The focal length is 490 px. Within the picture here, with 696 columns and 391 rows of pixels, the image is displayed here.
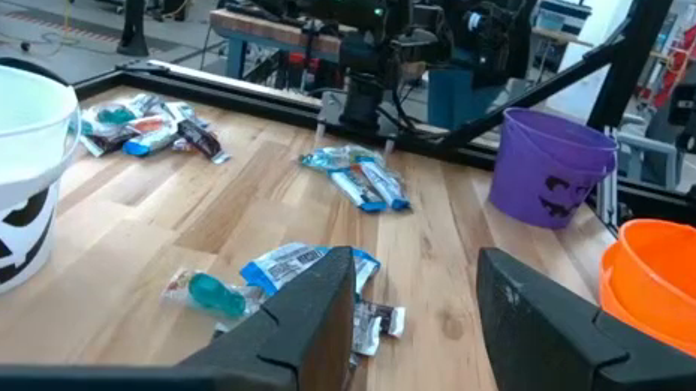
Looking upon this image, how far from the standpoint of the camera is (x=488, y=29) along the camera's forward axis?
5.816ft

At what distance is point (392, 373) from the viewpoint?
32.7 cm

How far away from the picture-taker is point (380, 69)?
69.5cm

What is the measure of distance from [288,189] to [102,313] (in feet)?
0.843

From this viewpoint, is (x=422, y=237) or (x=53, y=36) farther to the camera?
(x=53, y=36)

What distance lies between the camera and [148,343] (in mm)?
311

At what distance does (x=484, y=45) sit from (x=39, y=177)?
1.769 metres

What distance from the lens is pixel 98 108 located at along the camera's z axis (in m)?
0.634

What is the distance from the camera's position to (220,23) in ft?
5.692

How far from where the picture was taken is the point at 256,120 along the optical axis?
0.735 metres

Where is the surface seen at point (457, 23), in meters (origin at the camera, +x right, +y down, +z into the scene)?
(0.408, -0.641, 1.769)

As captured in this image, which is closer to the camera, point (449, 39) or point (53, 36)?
point (449, 39)

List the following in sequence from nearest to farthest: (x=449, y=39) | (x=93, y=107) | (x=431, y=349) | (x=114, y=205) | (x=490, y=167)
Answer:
1. (x=431, y=349)
2. (x=114, y=205)
3. (x=93, y=107)
4. (x=490, y=167)
5. (x=449, y=39)

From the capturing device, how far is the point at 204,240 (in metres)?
0.427

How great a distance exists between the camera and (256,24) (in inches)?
67.88

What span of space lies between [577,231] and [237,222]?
42.9 cm

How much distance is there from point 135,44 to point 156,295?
14.995 feet

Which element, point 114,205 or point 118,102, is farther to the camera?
point 118,102

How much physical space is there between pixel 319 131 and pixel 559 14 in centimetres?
441.6

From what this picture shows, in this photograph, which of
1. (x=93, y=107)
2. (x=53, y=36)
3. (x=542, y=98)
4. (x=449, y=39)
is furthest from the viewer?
(x=53, y=36)

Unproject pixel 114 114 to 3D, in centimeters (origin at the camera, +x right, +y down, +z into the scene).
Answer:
(-28.5, -9.9, 60.6)

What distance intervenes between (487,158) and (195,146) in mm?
437

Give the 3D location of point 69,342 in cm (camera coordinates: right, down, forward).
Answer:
(-16.6, 8.8, 30.0)
